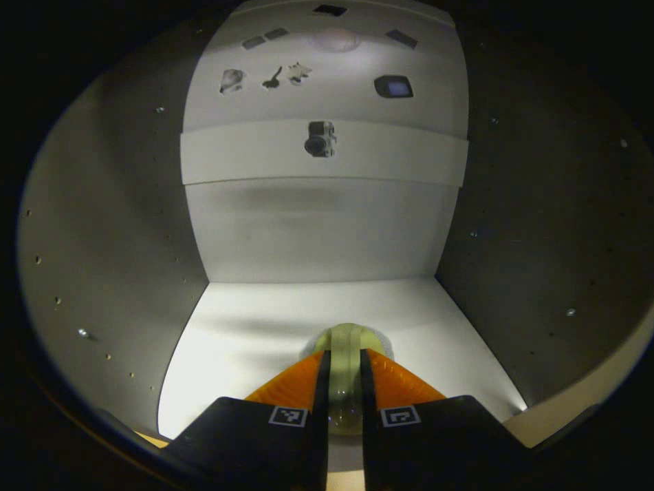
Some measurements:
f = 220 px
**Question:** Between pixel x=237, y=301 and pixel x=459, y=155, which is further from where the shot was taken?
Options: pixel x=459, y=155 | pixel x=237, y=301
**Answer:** pixel x=237, y=301

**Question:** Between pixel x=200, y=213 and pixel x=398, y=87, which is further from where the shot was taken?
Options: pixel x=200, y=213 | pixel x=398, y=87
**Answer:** pixel x=200, y=213

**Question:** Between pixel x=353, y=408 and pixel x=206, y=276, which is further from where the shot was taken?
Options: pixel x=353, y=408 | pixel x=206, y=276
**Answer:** pixel x=206, y=276

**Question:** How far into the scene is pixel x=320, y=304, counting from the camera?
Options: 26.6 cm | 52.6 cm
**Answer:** 26.6 cm

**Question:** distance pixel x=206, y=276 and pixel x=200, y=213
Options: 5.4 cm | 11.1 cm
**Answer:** 11.1 cm

